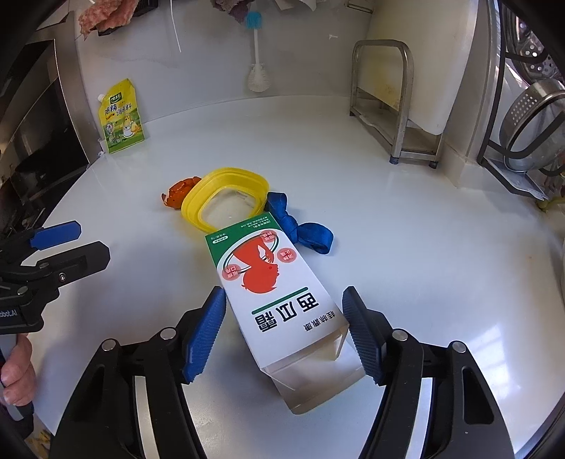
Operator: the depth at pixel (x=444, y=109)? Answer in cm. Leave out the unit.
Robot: 14.1
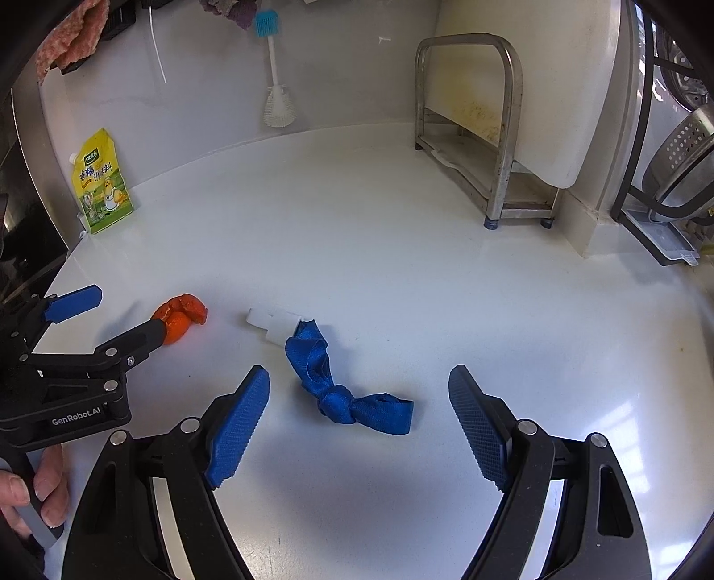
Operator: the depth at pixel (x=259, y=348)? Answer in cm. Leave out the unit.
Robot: 15.4
